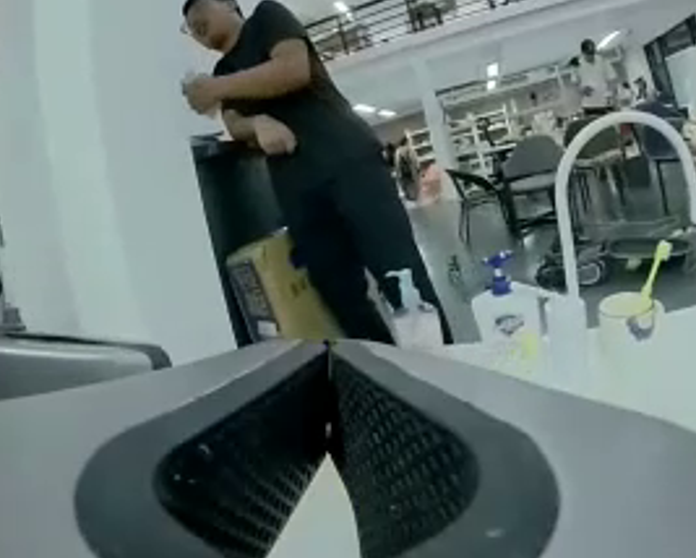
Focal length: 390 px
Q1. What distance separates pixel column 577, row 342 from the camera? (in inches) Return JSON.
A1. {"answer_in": 21.4}

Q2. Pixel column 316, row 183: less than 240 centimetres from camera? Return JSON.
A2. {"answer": true}

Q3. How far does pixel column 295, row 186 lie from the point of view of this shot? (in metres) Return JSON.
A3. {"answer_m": 1.120}

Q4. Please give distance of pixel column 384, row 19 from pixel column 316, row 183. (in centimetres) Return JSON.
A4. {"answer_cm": 662.1}

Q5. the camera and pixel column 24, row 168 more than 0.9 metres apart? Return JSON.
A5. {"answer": true}

